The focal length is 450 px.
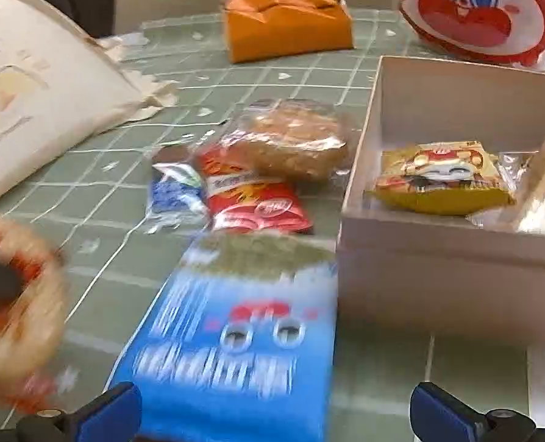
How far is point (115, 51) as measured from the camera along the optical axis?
73.0cm

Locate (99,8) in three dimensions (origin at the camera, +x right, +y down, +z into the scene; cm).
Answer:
(-69.6, -89.0, 162.3)

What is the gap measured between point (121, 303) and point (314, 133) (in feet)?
0.530

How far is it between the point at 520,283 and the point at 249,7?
0.467 meters

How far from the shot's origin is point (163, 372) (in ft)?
0.559

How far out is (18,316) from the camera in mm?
177

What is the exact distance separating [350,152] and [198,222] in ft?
0.363

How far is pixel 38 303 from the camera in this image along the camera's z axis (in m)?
0.187

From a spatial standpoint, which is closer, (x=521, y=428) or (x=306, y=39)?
(x=521, y=428)

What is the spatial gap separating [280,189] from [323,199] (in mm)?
30

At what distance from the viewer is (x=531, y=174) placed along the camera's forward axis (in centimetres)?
24.6

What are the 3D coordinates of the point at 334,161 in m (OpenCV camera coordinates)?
(0.040, -0.039, 0.292)

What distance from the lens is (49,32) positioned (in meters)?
0.415

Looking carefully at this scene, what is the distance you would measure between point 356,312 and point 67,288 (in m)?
0.180

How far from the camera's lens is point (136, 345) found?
185mm

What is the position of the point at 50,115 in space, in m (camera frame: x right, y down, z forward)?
(-0.217, -0.109, 0.403)

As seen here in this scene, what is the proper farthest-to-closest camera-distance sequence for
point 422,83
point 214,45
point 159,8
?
point 159,8 → point 214,45 → point 422,83

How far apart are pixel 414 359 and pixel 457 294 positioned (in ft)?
0.119

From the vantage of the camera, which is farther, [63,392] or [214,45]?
[214,45]

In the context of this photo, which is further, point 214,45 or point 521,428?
point 214,45

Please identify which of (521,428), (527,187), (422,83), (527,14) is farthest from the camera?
(527,14)

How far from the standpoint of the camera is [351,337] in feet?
0.687

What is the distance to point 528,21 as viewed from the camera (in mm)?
410
